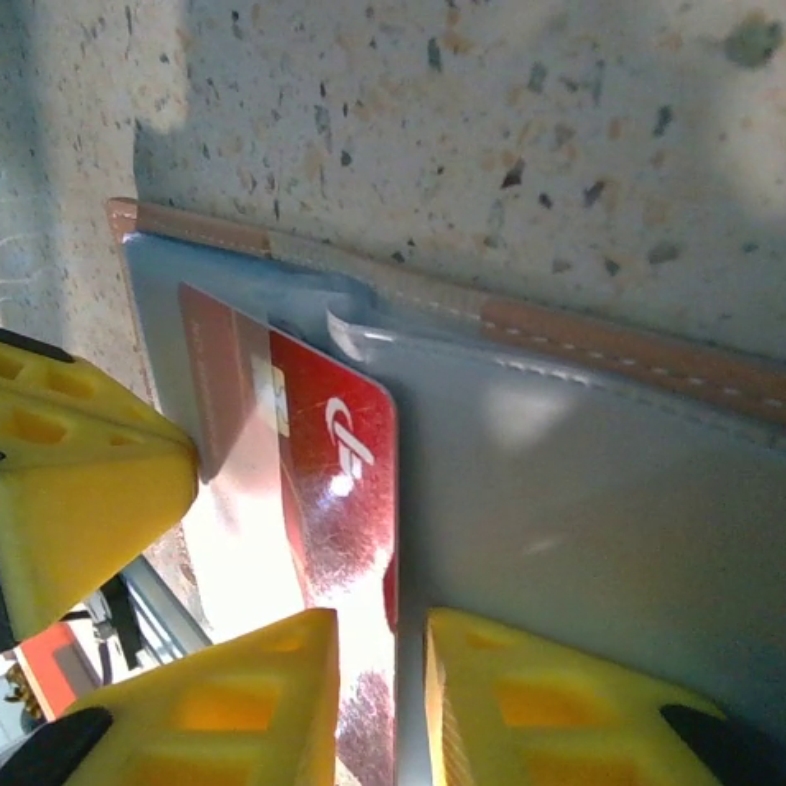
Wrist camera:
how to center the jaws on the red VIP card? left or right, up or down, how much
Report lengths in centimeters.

You'd go 1.5 cm to the left and 0.6 cm up.

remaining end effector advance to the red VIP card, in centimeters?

1.9 cm or so.

